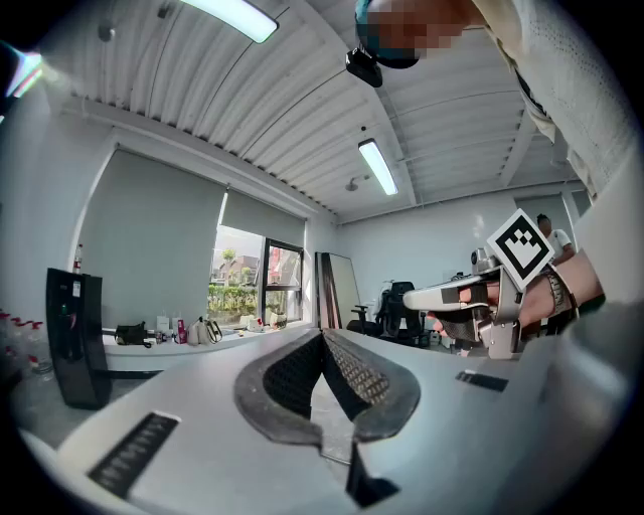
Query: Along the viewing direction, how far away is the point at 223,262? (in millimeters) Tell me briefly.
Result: Along the camera's viewing axis, the point at 223,262 is 2048mm out.
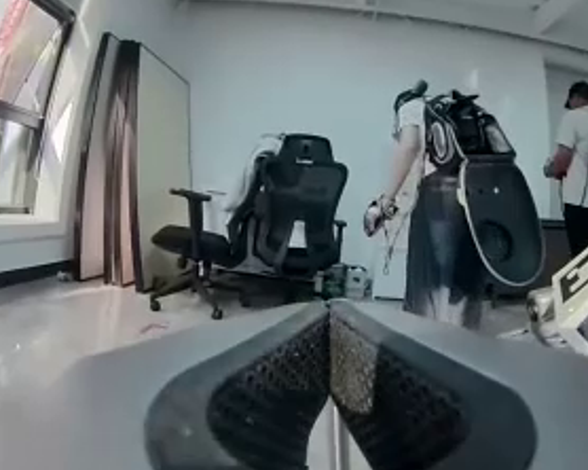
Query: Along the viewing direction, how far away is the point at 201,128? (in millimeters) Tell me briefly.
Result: Along the camera's viewing axis, the point at 201,128 is 2935mm out.
